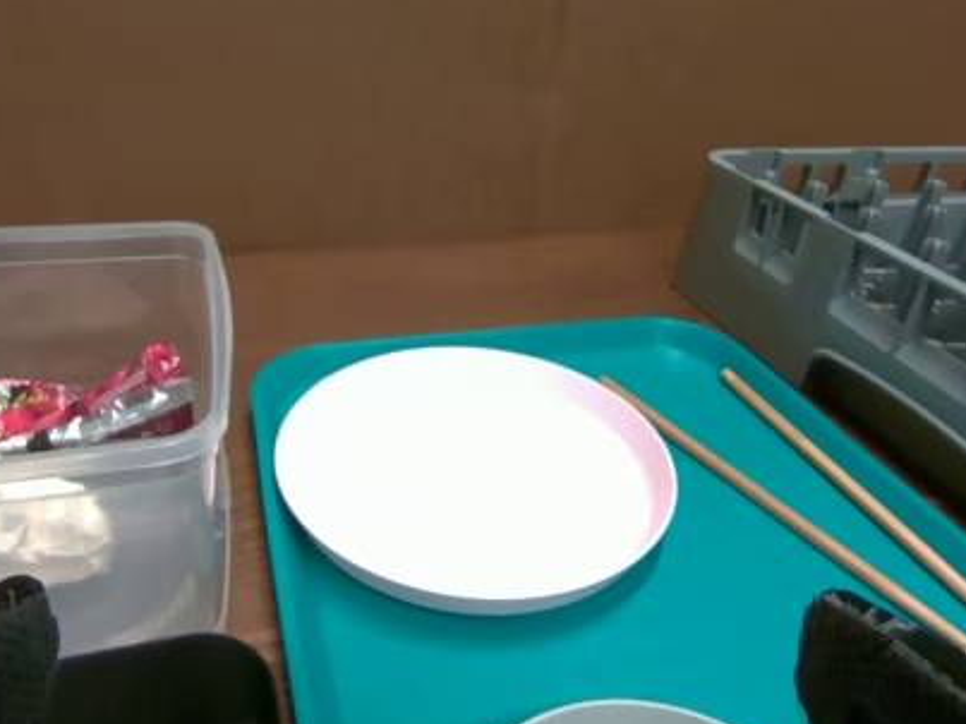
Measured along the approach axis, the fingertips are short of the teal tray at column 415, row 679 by 12.9 centimetres.
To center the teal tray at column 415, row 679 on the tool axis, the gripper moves 0.5 centimetres left and 16.1 centimetres down.
